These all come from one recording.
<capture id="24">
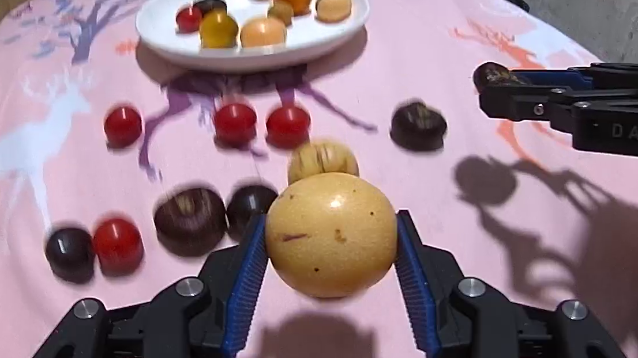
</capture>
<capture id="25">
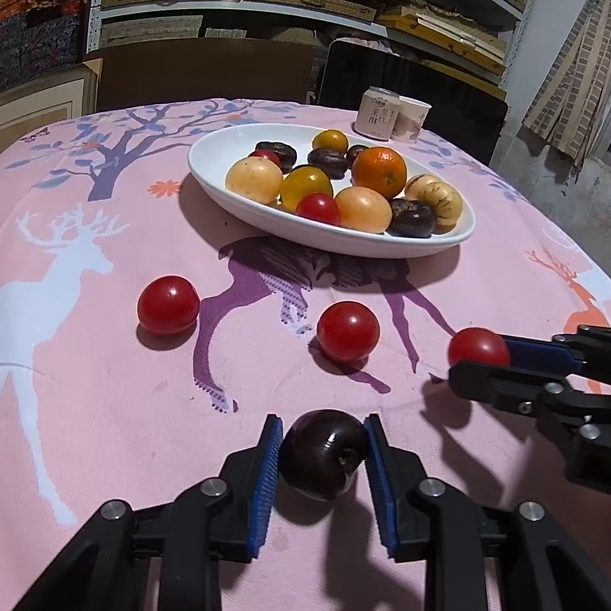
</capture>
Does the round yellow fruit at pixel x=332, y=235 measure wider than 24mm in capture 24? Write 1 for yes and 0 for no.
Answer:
1
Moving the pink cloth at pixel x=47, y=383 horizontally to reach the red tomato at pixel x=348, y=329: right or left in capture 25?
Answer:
right
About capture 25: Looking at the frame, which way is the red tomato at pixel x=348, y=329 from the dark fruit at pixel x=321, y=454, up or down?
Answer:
up
